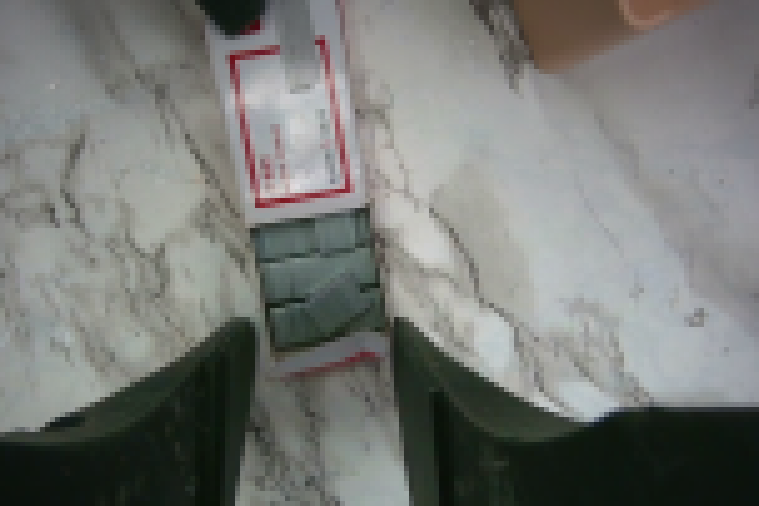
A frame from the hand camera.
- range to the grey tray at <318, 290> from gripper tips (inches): 0.6
